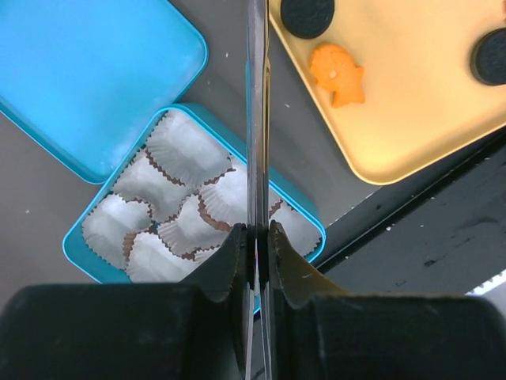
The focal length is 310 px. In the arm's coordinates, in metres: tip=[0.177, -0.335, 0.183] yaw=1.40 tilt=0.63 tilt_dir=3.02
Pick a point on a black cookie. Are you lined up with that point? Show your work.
Black cookie: at (306, 19)
Where the gripper would land, going straight down: (265, 180)
Error right in the picture ≈ 0.034 m
Error up in the picture ≈ 0.132 m
Picture right, in the arm's axes = (cos(yaw), sin(yaw)) = (cos(1.40), sin(1.40)) = (0.170, 0.985)
Picture up, in the arm's axes = (-sin(yaw), cos(yaw)) = (-0.985, 0.170)
Move = error right · picture right + error up · picture up = 0.034 · (0.170, 0.985) + 0.132 · (-0.985, 0.170) = (-0.124, 0.056) m
Goal = tip + move = (0.177, -0.335) + (-0.124, 0.056) = (0.053, -0.279) m
Distance to move = √((-0.124)² + 0.056²) = 0.136 m
Lined up (within 0.02 m)? 0.136 ≥ 0.02, so no
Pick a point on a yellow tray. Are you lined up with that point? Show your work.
Yellow tray: at (425, 108)
Where the gripper would land, going straight down: (265, 180)
Error right in the picture ≈ 0.147 m
Error up in the picture ≈ 0.059 m
Picture right, in the arm's axes = (cos(yaw), sin(yaw)) = (cos(1.40), sin(1.40)) = (0.170, 0.985)
Picture up, in the arm's axes = (-sin(yaw), cos(yaw)) = (-0.985, 0.170)
Move = error right · picture right + error up · picture up = 0.147 · (0.170, 0.985) + 0.059 · (-0.985, 0.170) = (-0.033, 0.155) m
Goal = tip + move = (0.177, -0.335) + (-0.033, 0.155) = (0.144, -0.180) m
Distance to move = √((-0.033)² + 0.155²) = 0.158 m
Lined up (within 0.02 m)? 0.158 ≥ 0.02, so no
